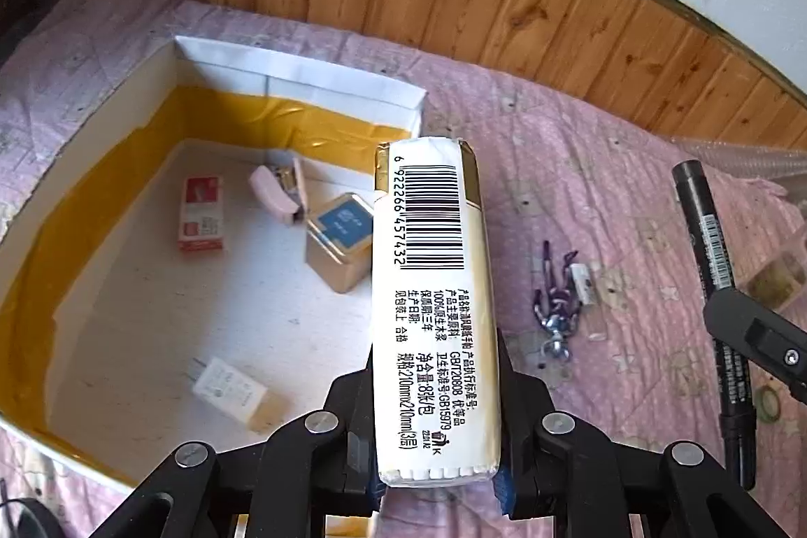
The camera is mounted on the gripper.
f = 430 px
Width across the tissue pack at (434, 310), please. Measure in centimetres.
2.3 centimetres
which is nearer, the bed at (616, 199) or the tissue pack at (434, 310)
The tissue pack, I think.
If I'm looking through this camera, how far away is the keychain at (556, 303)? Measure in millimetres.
I'd say 367 millimetres.
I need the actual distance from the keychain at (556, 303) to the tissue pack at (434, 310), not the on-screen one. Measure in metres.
Estimated: 0.310 metres.
